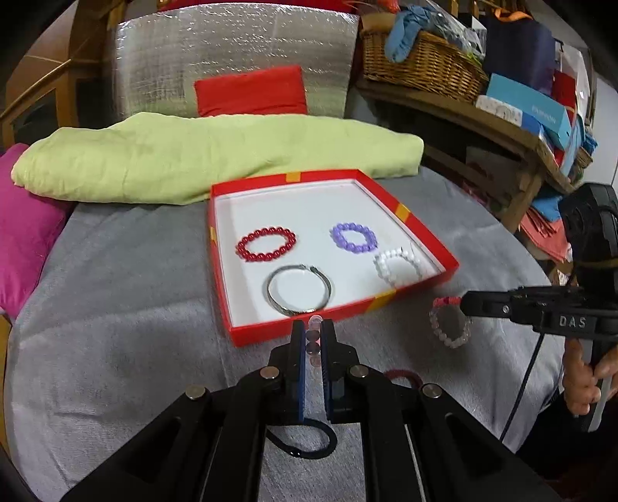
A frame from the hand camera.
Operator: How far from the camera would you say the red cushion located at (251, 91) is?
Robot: 67.2 cm from the camera.
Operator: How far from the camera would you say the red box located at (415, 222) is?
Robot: 31.0 cm from the camera.
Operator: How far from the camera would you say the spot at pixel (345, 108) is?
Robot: 91.9 cm from the camera.
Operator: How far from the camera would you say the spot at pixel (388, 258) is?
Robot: 28.1 cm from the camera.
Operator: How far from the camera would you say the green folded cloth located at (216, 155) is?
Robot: 34.8 cm from the camera.
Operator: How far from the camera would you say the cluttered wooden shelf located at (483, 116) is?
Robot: 38.7 cm from the camera.
